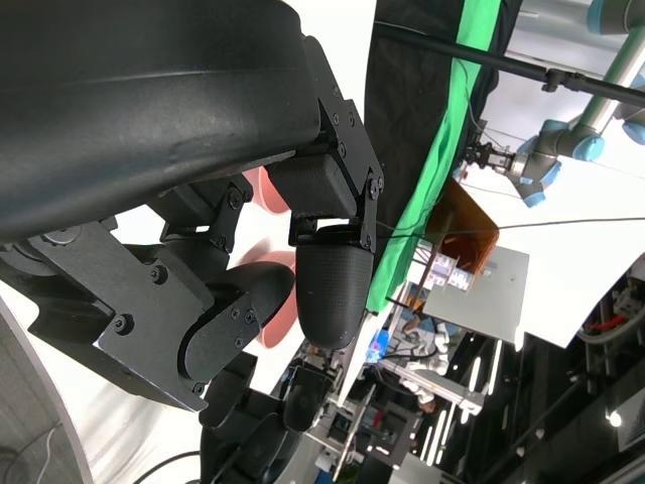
[request] Along the viewing direction, how far away is the spot at pixel (369, 427)?
[reply] Approximately 353.6 centimetres.
[request] I want to know how far the spot at pixel (629, 93) is from the camera.
[reply] Approximately 68.2 centimetres.
[request] How far apart are the spot at pixel (121, 353) and the spot at pixel (629, 93) in real space, point to point?
[reply] Approximately 87.0 centimetres.
[request] From where the camera is, is the spot at pixel (121, 353) the more distant one compared to the spot at pixel (438, 316)? Write 1 for yes and 0 for no.
[reply] 0
[request] Depth estimate for the spot at pixel (243, 338), please.
[reply] Approximately 11.4 centimetres.
[request] Please report the distance between the lens and the spot at pixel (515, 97).
[reply] Approximately 168.6 centimetres.
